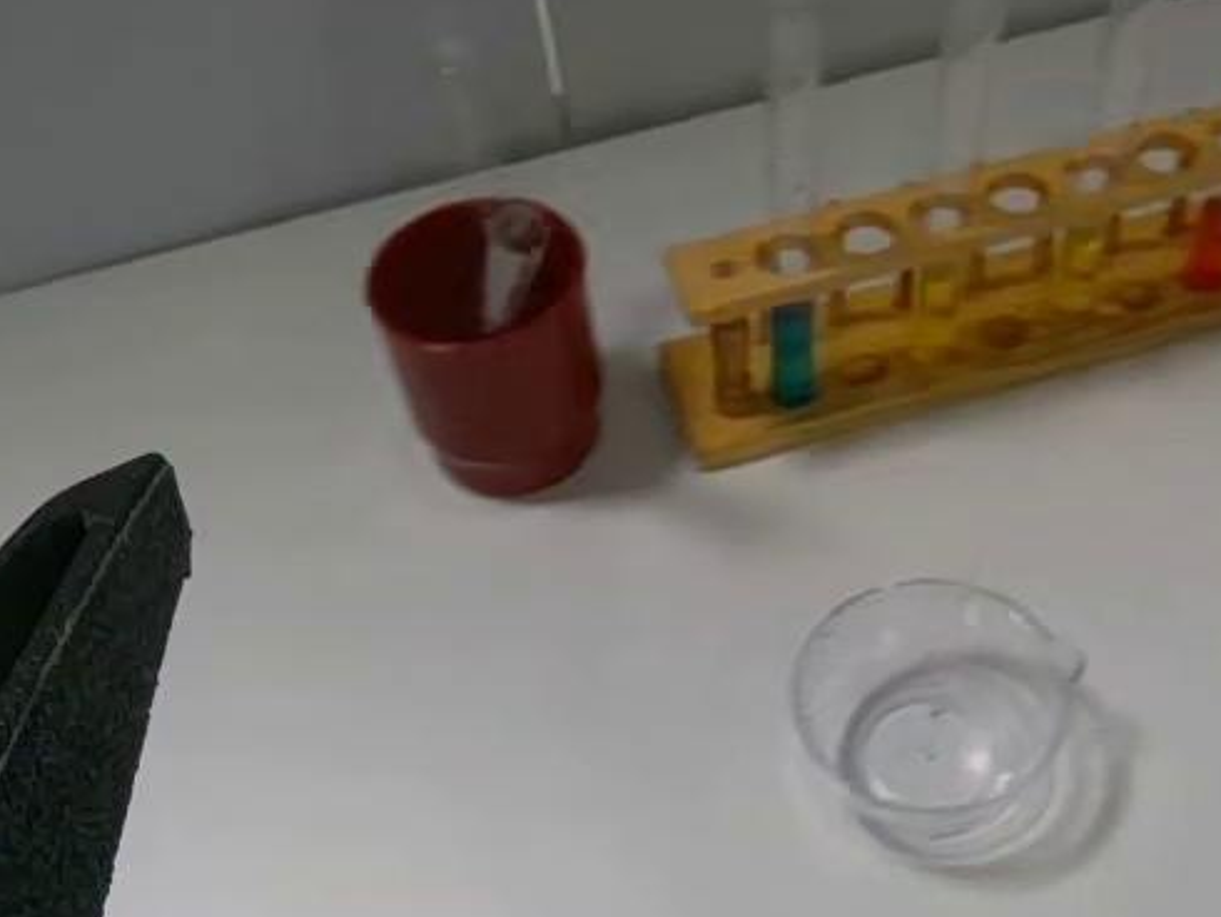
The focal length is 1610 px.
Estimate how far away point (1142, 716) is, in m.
0.539
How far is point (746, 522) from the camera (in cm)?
60.5
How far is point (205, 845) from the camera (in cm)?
54.9
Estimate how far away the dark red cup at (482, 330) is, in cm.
60.8
